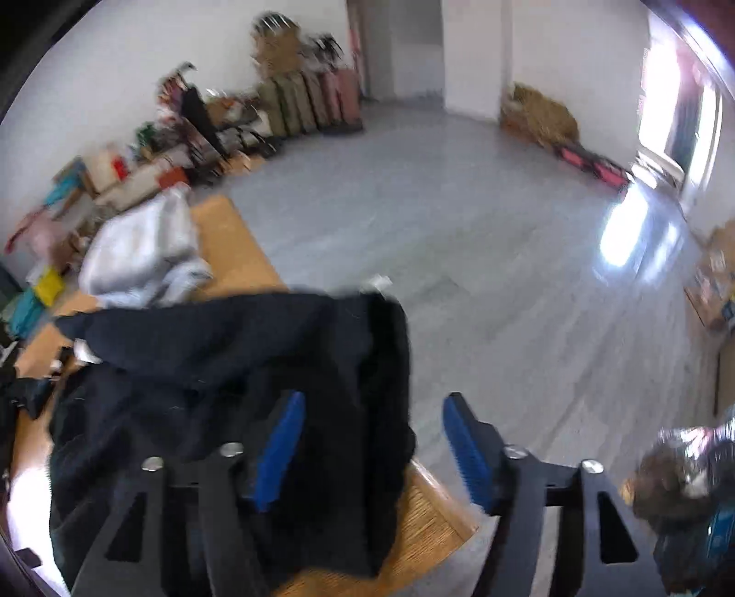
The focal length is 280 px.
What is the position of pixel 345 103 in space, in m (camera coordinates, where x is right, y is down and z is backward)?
(-0.229, -2.053, -2.127)

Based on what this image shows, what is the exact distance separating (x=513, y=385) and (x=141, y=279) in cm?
76.6

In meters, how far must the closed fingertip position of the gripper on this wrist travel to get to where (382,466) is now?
0.054

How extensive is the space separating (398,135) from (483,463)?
2.429 m

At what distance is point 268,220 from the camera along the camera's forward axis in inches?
47.79

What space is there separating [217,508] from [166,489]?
1.7 centimetres

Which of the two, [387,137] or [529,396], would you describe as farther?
[387,137]

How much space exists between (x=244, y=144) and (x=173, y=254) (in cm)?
202.5

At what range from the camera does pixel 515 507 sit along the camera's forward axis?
0.153 ft

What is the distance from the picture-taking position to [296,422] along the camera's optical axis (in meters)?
0.100

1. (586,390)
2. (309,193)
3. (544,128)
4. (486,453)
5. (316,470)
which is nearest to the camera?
(486,453)

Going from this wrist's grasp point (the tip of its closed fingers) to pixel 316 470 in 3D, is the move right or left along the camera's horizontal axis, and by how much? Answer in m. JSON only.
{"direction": "left", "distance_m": 0.031}

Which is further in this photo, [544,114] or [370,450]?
[544,114]

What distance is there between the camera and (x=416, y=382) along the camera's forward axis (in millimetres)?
660

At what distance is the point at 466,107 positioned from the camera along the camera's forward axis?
2.492m

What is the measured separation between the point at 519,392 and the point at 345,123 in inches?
104.78

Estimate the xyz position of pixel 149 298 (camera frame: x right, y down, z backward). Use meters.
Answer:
(-0.280, -0.026, -0.282)

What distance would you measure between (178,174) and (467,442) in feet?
7.262

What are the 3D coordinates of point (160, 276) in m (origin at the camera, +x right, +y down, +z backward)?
(-0.264, -0.053, -0.283)

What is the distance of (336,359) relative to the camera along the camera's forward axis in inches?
7.07

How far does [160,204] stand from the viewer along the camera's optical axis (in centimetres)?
31.0

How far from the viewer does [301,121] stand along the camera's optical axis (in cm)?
208.2

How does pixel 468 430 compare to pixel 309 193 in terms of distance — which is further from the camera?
pixel 309 193

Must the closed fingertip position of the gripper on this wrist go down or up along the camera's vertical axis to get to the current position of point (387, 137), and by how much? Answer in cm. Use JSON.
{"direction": "up", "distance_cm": 148.1}

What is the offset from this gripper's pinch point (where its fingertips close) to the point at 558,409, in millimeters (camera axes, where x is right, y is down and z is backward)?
(469, 189, -431)

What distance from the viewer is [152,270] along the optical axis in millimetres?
273

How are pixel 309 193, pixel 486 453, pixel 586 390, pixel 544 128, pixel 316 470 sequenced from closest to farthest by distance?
pixel 486 453 → pixel 316 470 → pixel 586 390 → pixel 309 193 → pixel 544 128
